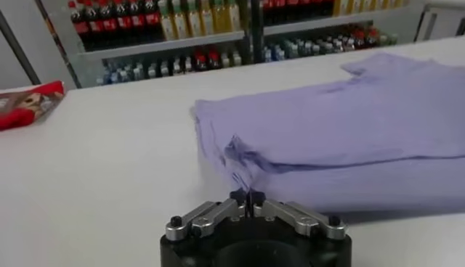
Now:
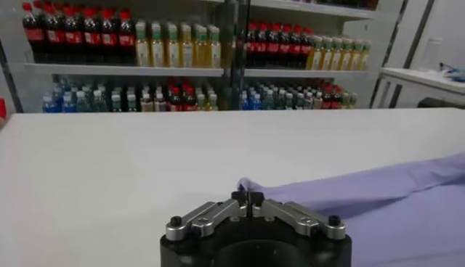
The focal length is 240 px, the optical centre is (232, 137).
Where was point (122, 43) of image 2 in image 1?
[149, 21]
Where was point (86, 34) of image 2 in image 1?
[119, 19]
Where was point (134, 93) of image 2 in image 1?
[167, 66]
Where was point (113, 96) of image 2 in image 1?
[150, 71]
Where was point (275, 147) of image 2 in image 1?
[254, 93]
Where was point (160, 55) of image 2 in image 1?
[183, 27]
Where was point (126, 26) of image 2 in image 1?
[150, 5]
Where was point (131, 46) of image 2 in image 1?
[157, 23]
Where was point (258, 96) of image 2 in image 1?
[282, 53]
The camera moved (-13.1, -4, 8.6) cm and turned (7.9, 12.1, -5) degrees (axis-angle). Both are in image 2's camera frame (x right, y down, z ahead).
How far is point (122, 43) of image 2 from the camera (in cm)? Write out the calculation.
Match in image 1: (149, 21)
Lens distortion: small
With the camera's turn undone = (149, 21) rotated by (-7.9, -12.1, 5) degrees = (104, 42)
Parallax in x = 104 − 122 = -18 px
Pixels from centre = 104 − 232 = -128 px
Depth = (focal length × move right − pixels from centre × move ahead) / parallax = (240 × (-13.1) − (-128) × 8.6) / (-18) = (-3144 − (-1100.8)) / (-18) = -2043.2 / (-18) = 113.5 cm
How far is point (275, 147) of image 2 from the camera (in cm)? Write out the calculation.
Match in image 1: (254, 93)
Lens distortion: small
With the camera's turn undone = (254, 93) rotated by (-7.9, -12.1, 5) degrees = (205, 126)
Parallax in x = 205 − 275 = -70 px
Pixels from centre = 205 − 232 = -27 px
Depth = (focal length × move right − pixels from centre × move ahead) / parallax = (240 × (-13.1) − (-27) × 8.6) / (-70) = (-3144 − (-232.2)) / (-70) = -2911.8 / (-70) = 41.6 cm
